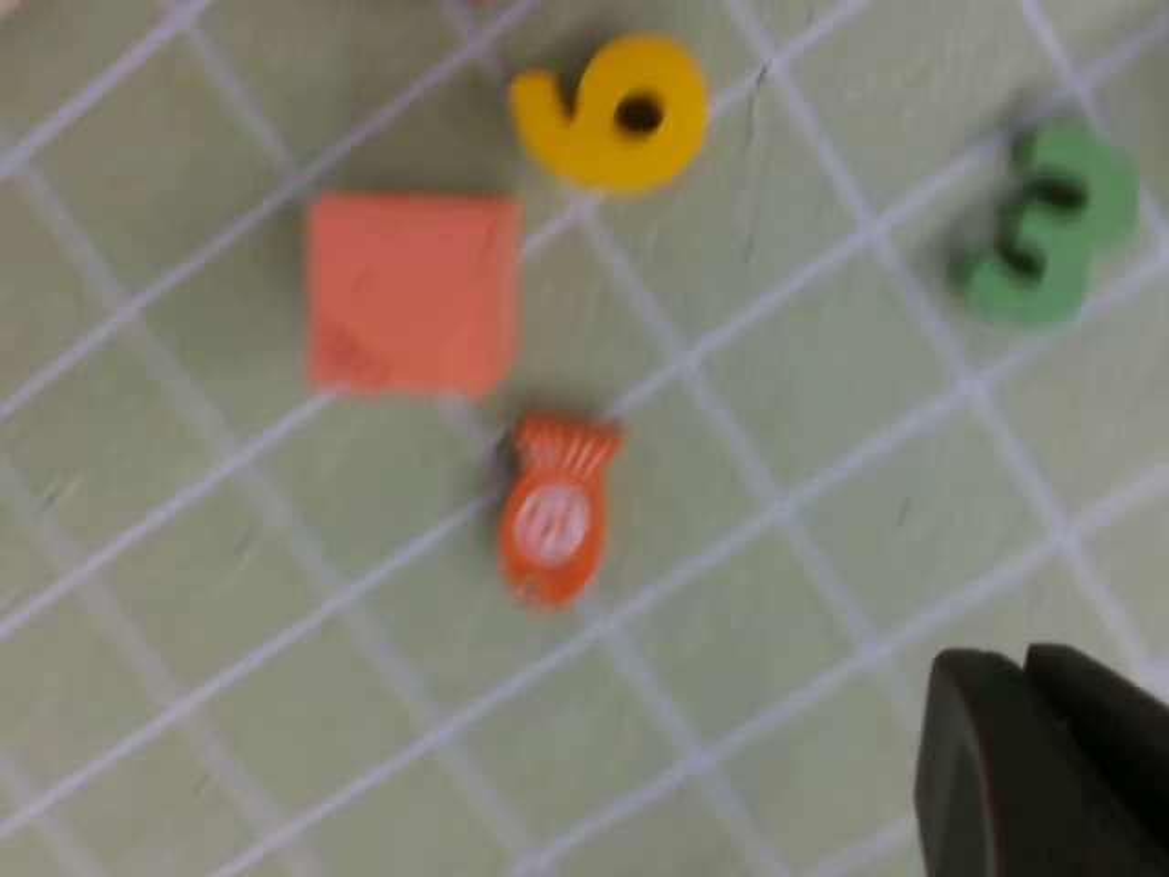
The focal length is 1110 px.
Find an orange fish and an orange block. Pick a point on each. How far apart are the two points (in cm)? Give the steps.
Orange fish: pixel (554, 512), depth ≈ 24.2 cm
Orange block: pixel (411, 273), depth ≈ 21.1 cm
Gap in the image plane ≈ 5.4 cm
Depth gap = 24.2 − 21.1 = 3.1 cm
Straight-line distance = √(gap in the image plane² + depth gap²) = √(5.4² + 3.1²) = 6.2 cm
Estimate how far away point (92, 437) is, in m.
0.262
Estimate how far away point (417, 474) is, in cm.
25.7
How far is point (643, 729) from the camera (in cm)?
26.5
